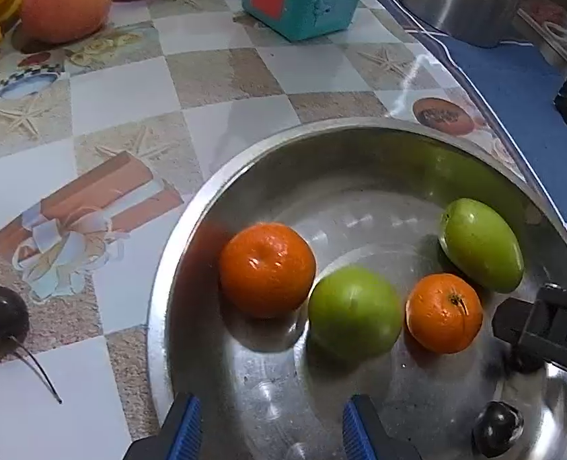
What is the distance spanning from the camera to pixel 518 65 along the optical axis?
0.36 m

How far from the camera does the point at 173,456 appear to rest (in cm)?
7.9

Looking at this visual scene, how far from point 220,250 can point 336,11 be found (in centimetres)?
22.2

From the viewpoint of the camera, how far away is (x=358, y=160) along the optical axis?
213mm

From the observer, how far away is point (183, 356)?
0.14m

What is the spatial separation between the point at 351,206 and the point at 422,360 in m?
0.09

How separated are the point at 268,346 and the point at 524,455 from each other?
0.14m

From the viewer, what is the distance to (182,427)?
0.300 feet

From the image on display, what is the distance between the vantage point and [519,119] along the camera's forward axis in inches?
11.94

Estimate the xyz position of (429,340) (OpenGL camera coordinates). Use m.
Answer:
(0.064, -0.046, -0.167)

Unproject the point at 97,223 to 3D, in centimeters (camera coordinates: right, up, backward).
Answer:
(-9.1, 0.5, -18.9)

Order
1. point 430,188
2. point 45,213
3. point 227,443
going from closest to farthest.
point 227,443 → point 45,213 → point 430,188

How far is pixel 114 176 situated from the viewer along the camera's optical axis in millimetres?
204

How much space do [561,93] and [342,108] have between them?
0.835ft

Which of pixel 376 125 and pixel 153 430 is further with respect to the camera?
pixel 376 125

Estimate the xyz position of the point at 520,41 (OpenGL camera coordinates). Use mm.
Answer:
(279, 235, -399)

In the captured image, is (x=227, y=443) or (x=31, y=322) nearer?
(x=227, y=443)

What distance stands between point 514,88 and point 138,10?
33.6cm

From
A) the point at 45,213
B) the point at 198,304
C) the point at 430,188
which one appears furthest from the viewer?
the point at 430,188

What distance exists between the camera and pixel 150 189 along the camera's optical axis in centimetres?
20.4

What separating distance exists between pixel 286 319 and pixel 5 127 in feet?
0.68

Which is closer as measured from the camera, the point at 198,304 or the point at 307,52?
the point at 198,304

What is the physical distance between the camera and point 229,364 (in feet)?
0.54
